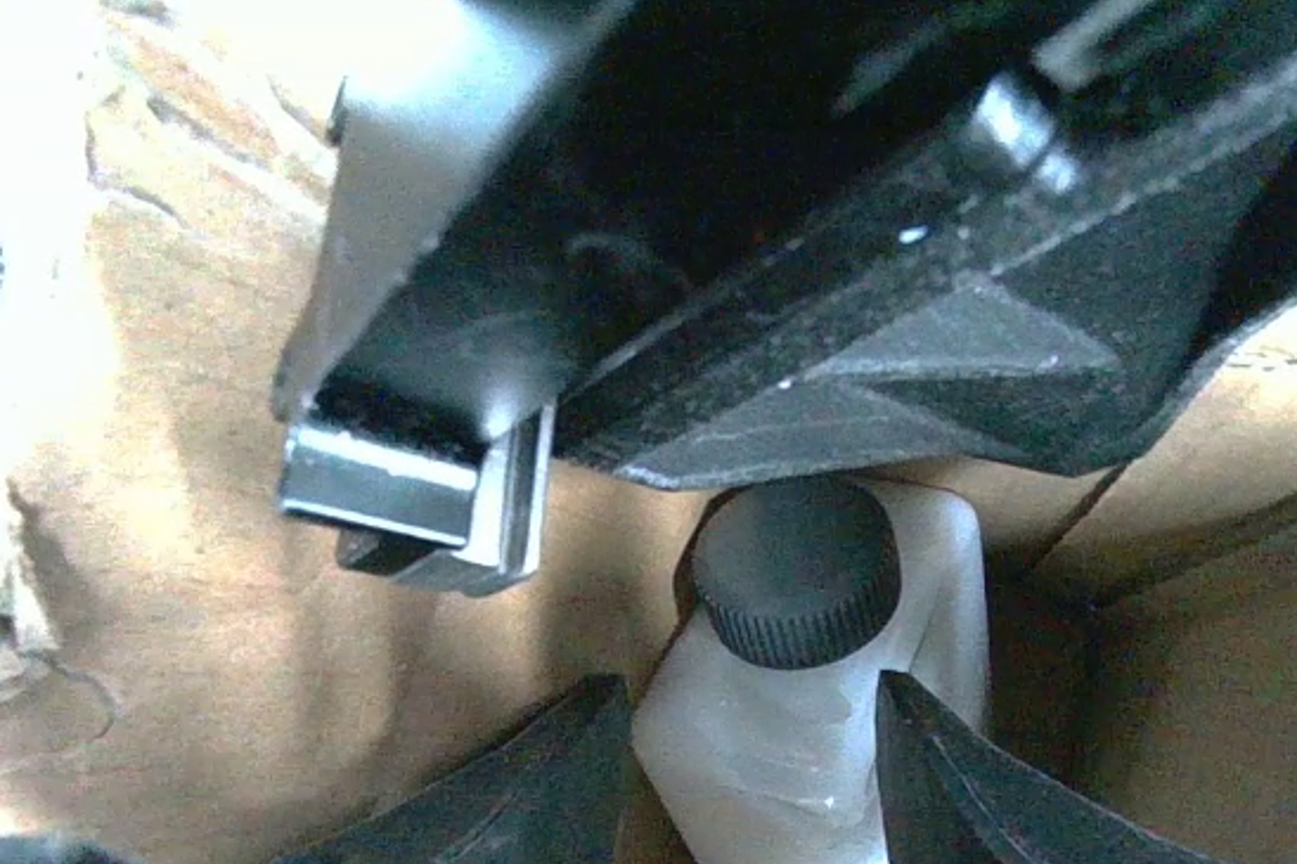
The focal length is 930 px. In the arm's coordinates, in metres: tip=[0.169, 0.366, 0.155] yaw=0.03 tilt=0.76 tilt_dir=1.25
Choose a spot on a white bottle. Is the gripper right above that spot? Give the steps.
White bottle: pixel (829, 590)
Going straight down, the gripper lands at: (726, 661)
Gap right in the picture ~ 0.014 m
Gap up in the picture ~ 0.014 m
Picture right, in the arm's axes = (cos(yaw), sin(yaw)) = (cos(0.03), sin(0.03)) = (1.000, 0.030)
Picture up, in the arm's axes = (-sin(yaw), cos(yaw)) = (-0.030, 1.000)
Move = gap right * picture right + gap up * picture up = 0.014 * (1.000, 0.030) + 0.014 * (-0.030, 1.000) = (0.014, 0.014) m
New position = tip + move = (0.169, 0.366) + (0.014, 0.014) = (0.183, 0.380) m
Length of the move = sqrt(0.014**2 + 0.014**2) = 0.01980 m
Lined up (within 0.02 m)? 0.01980 < 0.02, so yes
